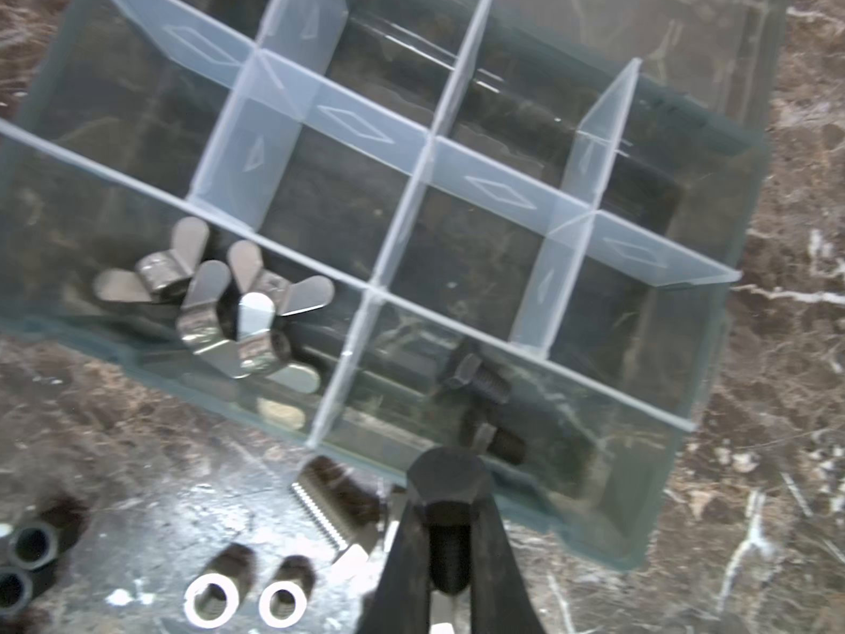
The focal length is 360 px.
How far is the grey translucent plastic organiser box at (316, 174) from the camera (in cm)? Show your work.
Actual span: about 29.6 cm
Edges: (30, 95), (727, 288)
Span in the image = sqrt((727 - 30)^2 + (288 - 95)^2) = 723 px
Distance = focal length * actual span / span in the image = 360 * 29.6 / 723 = 14.7 cm
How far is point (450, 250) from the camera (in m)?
0.200
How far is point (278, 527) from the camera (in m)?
0.188
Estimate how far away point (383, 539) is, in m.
0.176
